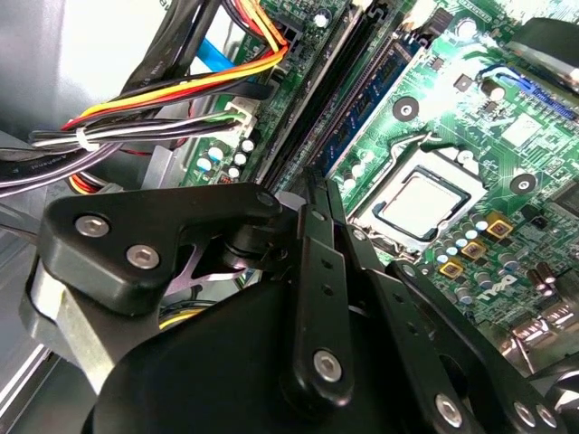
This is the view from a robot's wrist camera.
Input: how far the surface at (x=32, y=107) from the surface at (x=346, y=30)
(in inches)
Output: 7.5 inches
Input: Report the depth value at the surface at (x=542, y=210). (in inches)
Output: 7.5 inches
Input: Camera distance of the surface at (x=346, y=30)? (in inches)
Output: 5.0 inches
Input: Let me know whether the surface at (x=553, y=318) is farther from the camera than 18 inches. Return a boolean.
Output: False
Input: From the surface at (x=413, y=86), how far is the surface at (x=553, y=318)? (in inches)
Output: 7.1 inches
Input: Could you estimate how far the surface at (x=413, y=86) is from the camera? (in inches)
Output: 6.3 inches
